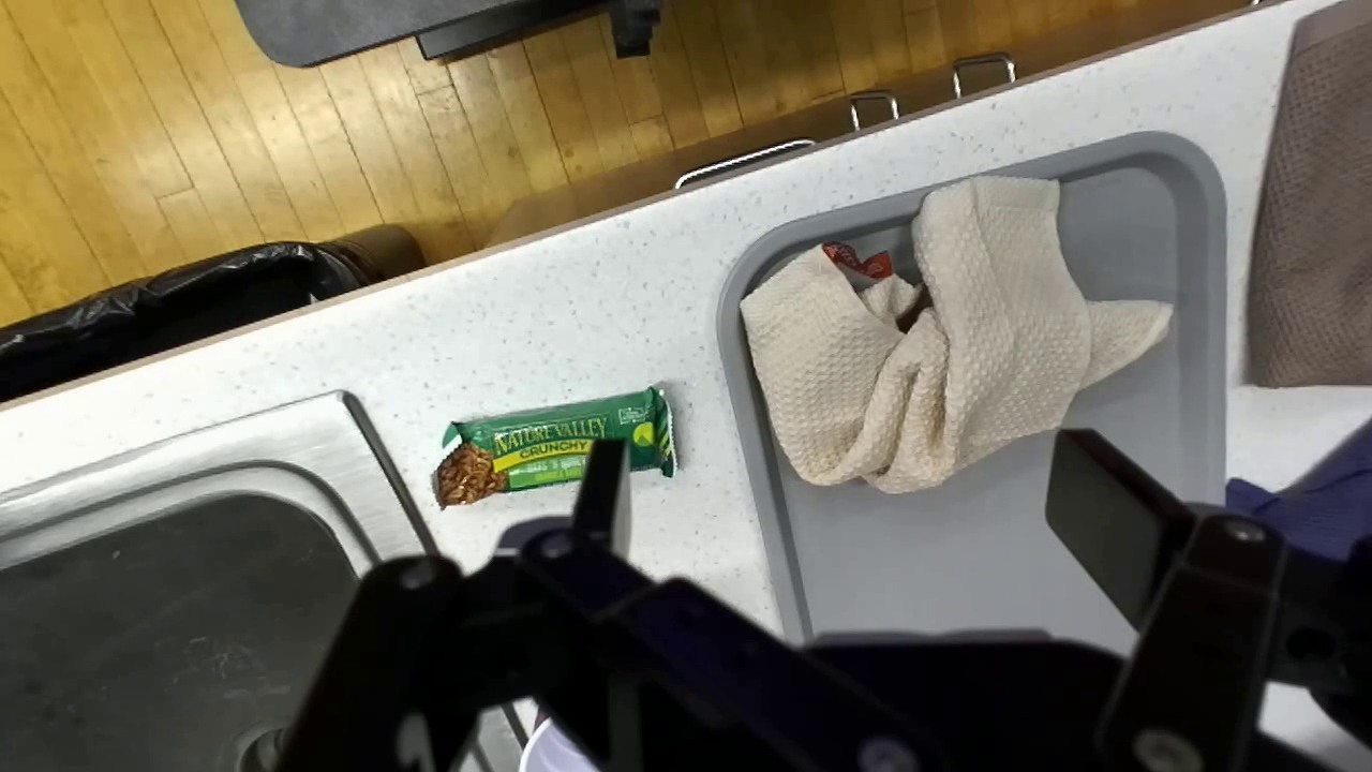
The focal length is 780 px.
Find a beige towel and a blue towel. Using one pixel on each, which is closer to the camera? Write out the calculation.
Beige towel: pixel (893, 403), depth ~ 41.1 cm
Blue towel: pixel (1316, 510), depth ~ 51.2 cm
Depths: 41.1 < 51.2
Closer to the camera: beige towel
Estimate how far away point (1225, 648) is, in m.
0.082
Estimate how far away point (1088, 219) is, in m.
0.456
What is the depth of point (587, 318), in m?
0.431
